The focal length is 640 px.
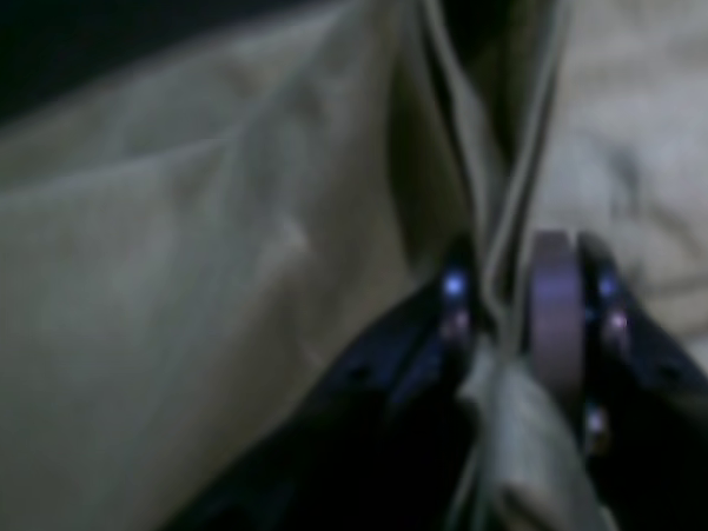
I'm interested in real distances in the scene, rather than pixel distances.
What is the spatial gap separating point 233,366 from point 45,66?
0.081m

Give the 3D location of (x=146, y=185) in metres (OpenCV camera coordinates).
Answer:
(-0.043, -0.017, 0.158)

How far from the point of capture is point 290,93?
14.9 cm

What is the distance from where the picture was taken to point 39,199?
0.531 ft

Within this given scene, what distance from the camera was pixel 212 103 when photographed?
6.24 inches

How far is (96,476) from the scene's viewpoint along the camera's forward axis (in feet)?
0.499

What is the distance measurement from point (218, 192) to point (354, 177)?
0.104 feet

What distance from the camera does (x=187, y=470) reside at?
5.63 inches

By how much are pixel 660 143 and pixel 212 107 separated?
0.335ft

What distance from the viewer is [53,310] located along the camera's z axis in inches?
6.24

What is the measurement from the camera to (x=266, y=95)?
15.4cm

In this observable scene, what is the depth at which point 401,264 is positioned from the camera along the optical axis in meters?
0.137

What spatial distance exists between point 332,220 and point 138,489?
0.070 metres

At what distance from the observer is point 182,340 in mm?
148

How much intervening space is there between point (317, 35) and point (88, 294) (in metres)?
0.076

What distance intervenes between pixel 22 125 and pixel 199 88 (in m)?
0.038

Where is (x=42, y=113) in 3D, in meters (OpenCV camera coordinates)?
(-0.065, -0.033, 0.164)

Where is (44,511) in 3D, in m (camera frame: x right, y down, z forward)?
(-0.063, 0.053, 0.153)
